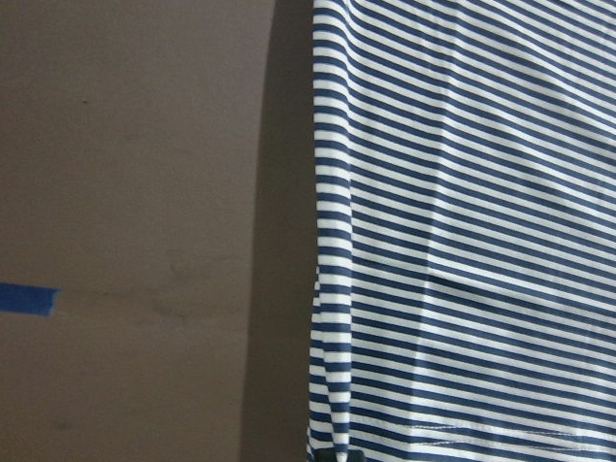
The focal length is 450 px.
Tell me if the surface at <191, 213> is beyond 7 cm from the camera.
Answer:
Yes
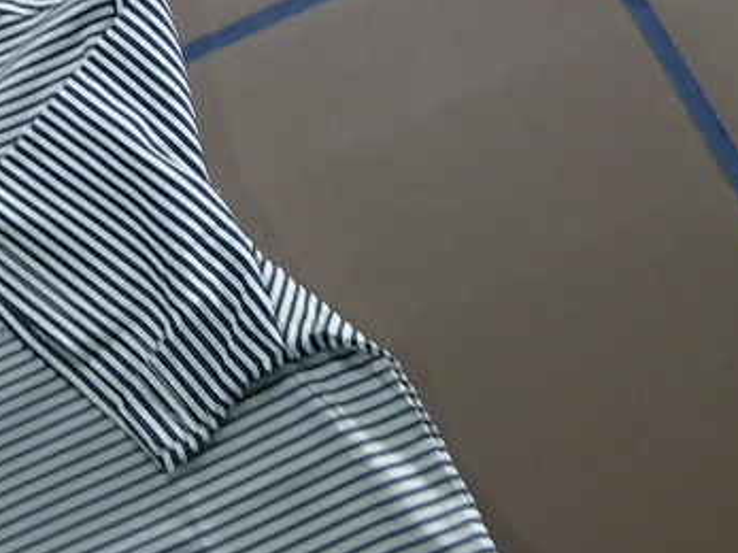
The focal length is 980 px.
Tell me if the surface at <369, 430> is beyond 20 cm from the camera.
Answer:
Yes
